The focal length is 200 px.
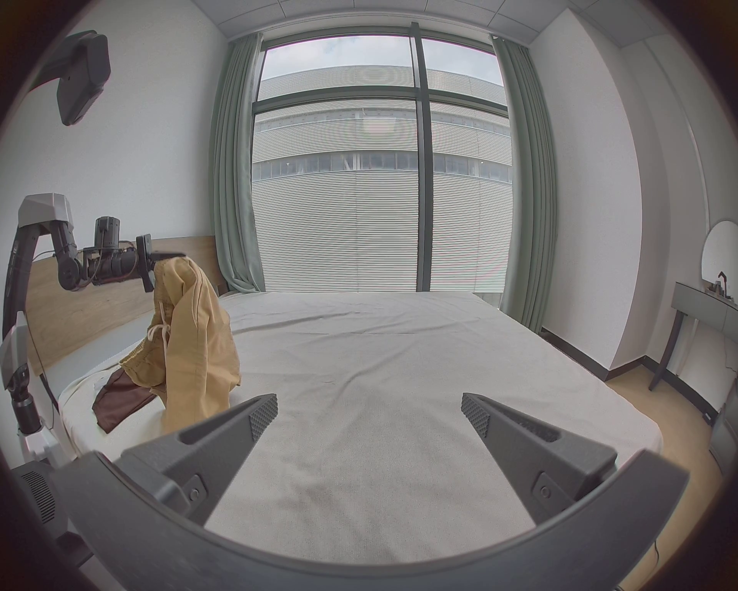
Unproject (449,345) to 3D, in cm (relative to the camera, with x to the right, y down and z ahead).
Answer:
(30.1, 18.6, 70.3)

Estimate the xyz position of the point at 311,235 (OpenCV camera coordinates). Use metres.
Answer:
(-0.449, -0.470, 1.481)

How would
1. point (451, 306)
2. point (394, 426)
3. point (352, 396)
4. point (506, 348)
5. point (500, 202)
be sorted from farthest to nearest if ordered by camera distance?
1. point (500, 202)
2. point (451, 306)
3. point (506, 348)
4. point (352, 396)
5. point (394, 426)

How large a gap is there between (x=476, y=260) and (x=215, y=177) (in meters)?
2.149

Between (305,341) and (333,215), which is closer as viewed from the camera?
(305,341)

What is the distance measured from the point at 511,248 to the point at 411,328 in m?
1.162

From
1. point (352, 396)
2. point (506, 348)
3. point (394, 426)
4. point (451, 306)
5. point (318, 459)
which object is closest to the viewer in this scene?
point (318, 459)

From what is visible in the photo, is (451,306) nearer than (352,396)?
No

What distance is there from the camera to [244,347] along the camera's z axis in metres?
0.686

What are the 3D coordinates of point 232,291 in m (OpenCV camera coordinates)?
(-1.101, -0.035, 1.408)

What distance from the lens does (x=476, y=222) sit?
1.383 m

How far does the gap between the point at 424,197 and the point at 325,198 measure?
741 mm

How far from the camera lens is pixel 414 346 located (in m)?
0.711

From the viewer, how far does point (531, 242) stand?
1265 millimetres

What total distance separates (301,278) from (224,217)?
0.778 meters

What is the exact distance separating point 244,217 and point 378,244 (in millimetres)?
1056

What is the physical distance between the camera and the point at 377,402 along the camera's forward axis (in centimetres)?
45.2

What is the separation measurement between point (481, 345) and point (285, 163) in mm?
1754

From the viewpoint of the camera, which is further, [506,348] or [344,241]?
[344,241]

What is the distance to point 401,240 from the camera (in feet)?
5.009

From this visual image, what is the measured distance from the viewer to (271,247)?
1.487 m

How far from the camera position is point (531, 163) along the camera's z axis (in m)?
1.100

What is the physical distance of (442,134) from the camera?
1.224 m
